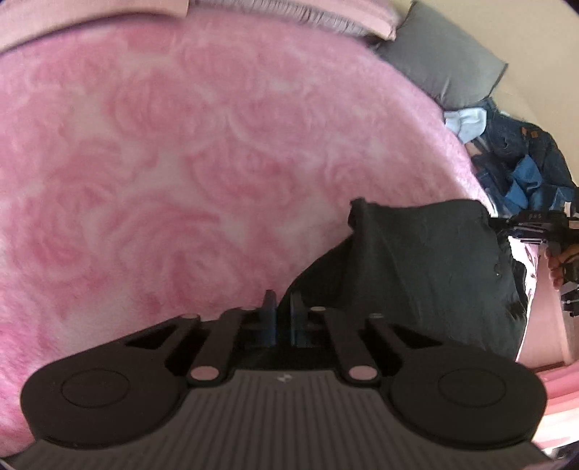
Distance of the spot at 351,103 from the lens? Round it. Write numbers in words.

forty-one centimetres

What's the distance to the black trousers near 427,267 from the camera position? Round it. Write numbers in words.

twenty-four centimetres

Can the camera see the pink rose-patterned bedspread right now?

yep

Locate a grey cushion with one point.

445,61

